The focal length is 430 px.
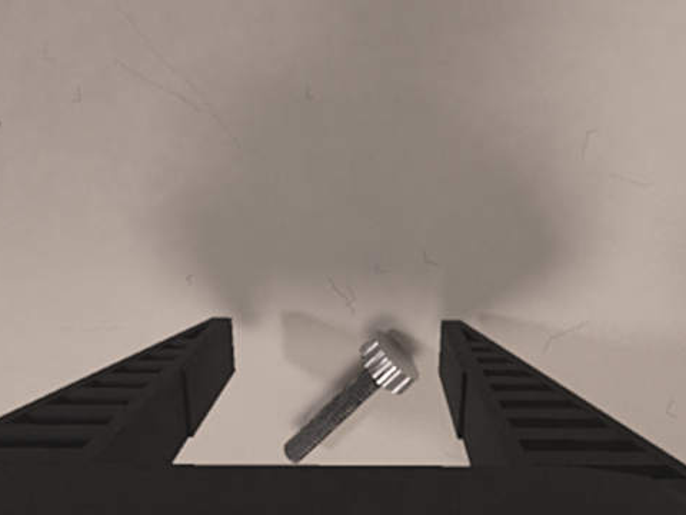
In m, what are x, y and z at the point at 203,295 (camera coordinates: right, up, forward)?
(-0.044, -0.012, 0.144)

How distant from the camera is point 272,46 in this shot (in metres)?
0.123

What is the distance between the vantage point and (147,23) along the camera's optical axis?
0.125 metres

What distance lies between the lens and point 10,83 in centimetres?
13.3

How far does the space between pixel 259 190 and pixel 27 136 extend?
0.227 feet

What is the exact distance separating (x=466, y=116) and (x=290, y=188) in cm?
5.6

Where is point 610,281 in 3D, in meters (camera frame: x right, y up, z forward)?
(0.084, -0.007, 0.129)

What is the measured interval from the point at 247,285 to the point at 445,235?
0.064 metres

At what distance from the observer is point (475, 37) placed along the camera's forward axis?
0.117 m

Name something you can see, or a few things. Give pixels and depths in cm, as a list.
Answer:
- bolt (388,372): 12.3 cm

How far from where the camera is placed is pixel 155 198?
137 millimetres

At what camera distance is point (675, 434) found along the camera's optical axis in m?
0.140

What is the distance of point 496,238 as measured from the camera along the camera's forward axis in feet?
0.425

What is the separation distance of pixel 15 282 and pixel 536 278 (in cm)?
16.6

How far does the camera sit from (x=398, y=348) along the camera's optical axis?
0.137 metres
